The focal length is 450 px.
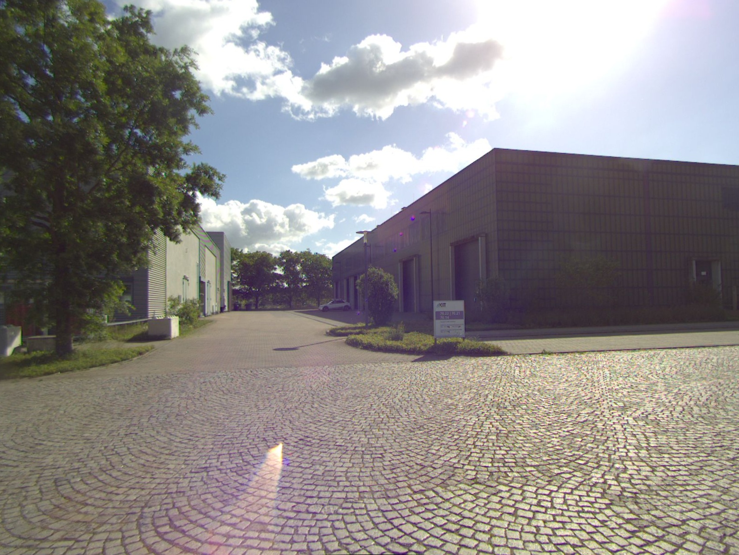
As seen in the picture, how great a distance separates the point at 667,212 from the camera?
103ft

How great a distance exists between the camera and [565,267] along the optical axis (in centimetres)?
2363

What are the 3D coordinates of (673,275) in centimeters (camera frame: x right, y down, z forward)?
(2116, -10, 3136)

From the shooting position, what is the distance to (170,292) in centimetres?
2992

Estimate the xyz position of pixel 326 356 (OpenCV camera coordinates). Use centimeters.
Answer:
(-107, 191, 1143)

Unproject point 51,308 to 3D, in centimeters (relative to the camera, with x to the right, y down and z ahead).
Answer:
(-826, 77, 1190)

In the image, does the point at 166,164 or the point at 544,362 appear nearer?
the point at 544,362

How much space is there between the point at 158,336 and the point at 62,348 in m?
5.02

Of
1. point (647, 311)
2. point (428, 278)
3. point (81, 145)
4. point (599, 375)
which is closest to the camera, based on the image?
point (599, 375)

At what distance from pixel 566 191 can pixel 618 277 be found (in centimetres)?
648

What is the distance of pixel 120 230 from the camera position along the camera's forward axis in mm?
12628

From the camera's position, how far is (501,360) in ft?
33.2

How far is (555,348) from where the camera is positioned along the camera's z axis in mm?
12118

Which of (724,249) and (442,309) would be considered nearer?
(442,309)

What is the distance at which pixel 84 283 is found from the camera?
478 inches

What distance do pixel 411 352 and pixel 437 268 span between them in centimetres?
2666

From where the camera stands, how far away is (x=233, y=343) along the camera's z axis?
14653mm

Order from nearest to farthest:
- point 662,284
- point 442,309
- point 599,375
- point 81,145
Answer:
point 599,375 → point 81,145 → point 442,309 → point 662,284

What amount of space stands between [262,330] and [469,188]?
60.4 ft

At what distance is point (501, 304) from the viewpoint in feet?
74.5

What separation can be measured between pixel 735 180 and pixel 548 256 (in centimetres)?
1676

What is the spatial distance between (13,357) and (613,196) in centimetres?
3243

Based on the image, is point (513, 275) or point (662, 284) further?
point (662, 284)
